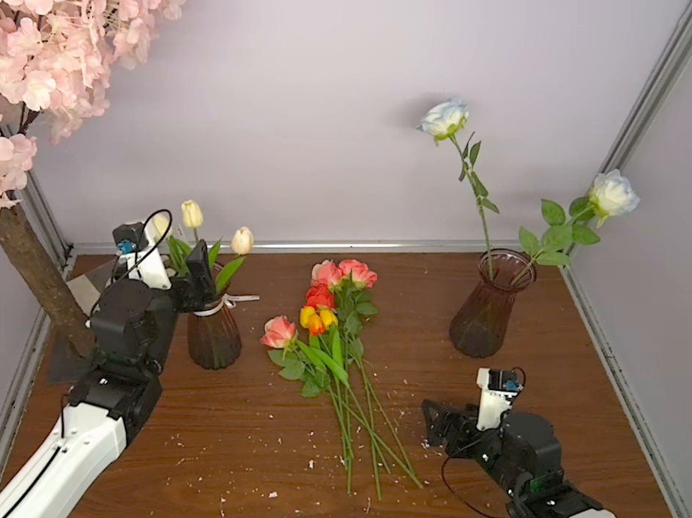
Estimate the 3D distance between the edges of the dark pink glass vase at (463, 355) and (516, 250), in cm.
22.6
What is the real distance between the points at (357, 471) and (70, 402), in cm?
51.6
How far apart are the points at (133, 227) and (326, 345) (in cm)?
50.8
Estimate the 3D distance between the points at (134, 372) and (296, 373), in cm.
46.3
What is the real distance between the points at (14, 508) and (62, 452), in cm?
6.3
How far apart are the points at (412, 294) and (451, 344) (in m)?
0.152
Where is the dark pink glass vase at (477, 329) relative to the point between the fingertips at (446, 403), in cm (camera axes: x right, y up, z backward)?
10.1, 11.3, -13.5
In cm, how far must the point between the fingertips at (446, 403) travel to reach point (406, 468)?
12.8
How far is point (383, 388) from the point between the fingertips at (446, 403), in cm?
14.9
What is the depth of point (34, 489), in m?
0.471
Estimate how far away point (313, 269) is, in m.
1.123
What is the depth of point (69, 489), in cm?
48.9
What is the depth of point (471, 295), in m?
0.984
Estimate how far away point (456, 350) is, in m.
1.047
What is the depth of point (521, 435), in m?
0.660
